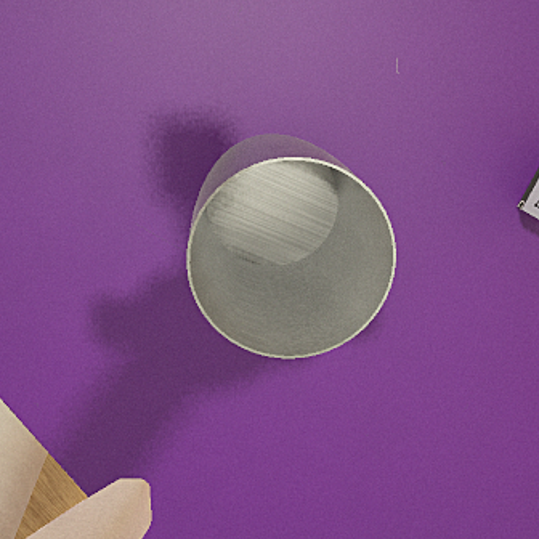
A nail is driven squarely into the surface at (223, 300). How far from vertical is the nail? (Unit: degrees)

89°.

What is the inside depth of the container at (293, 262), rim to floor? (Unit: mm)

122 mm.

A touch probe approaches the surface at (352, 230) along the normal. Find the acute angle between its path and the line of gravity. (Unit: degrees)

86°.

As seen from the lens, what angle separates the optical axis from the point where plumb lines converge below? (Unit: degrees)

18°.

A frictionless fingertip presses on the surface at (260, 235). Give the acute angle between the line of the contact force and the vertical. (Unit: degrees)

0°.

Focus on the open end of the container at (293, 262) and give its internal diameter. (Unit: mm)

91 mm.

